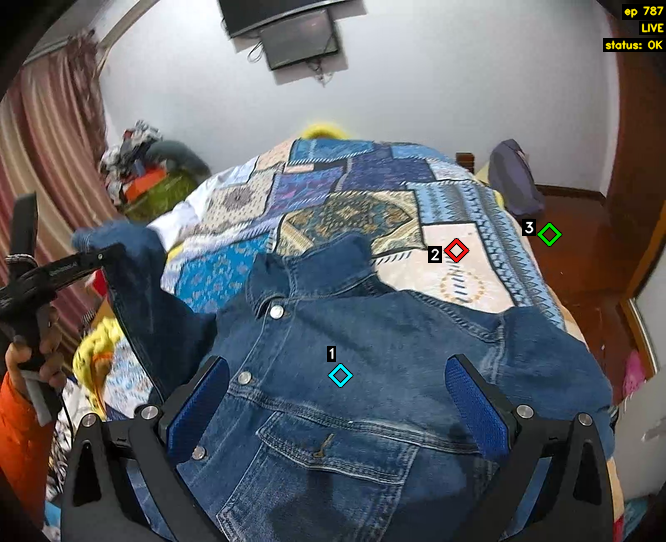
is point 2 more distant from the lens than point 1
yes

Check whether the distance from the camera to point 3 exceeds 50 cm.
yes

